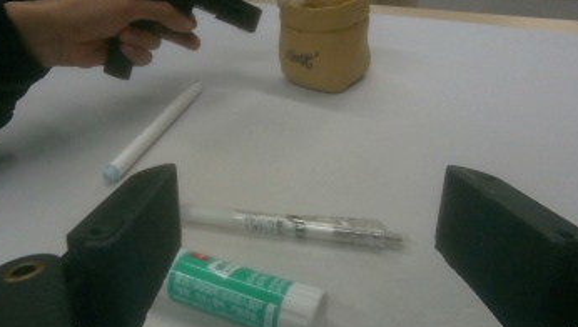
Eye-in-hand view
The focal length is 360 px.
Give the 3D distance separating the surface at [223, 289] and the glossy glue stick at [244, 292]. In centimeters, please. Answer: Approx. 1.0cm.
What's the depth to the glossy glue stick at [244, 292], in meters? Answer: Approx. 0.156m.
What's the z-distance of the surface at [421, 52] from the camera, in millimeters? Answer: Approx. 378mm.
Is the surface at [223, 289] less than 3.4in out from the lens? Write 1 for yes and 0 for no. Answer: 0
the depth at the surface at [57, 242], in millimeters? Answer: Approx. 226mm.
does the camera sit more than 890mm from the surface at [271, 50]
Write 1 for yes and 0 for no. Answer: 0
